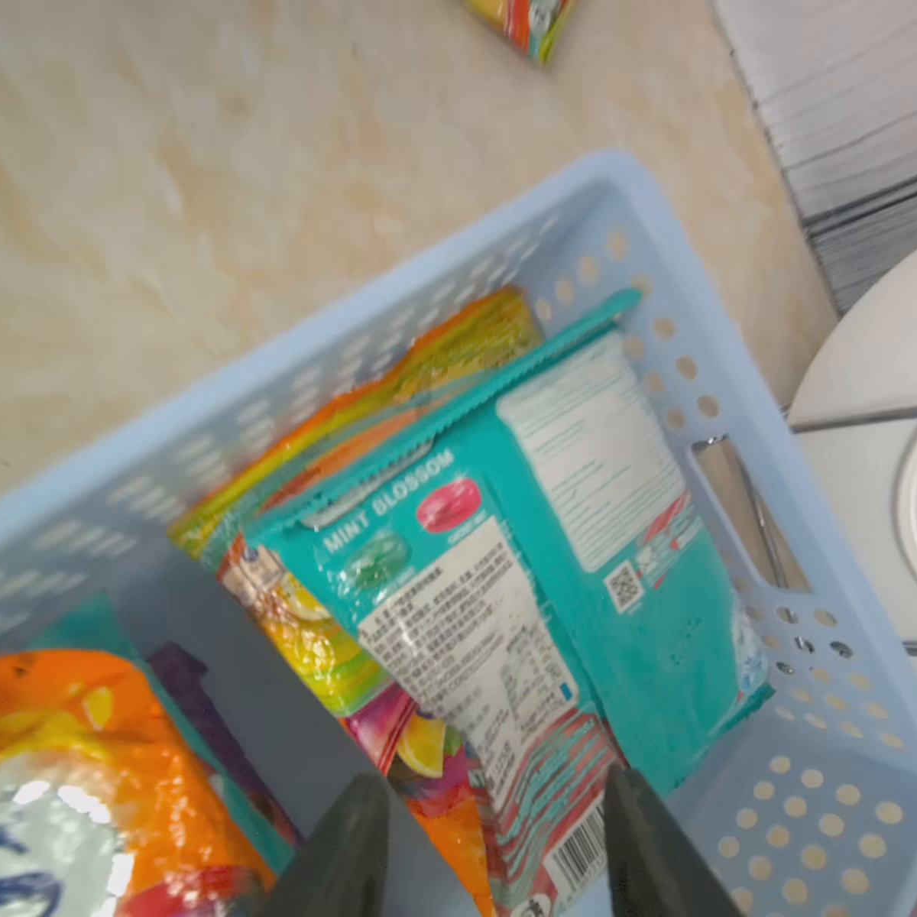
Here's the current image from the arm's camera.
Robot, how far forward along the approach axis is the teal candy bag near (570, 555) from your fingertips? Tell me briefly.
6.7cm.
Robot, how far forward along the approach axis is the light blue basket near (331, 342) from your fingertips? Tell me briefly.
4.5cm.
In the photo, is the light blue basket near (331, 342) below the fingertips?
No.
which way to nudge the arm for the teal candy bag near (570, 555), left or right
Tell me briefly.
Right.
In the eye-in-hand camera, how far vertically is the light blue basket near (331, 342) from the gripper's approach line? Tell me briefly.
6.5cm up in the tool frame.
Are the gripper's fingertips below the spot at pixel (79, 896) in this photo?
No.
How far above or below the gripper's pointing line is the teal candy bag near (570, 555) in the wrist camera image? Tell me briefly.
Roughly 0.2cm up.
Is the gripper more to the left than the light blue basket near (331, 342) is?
No.
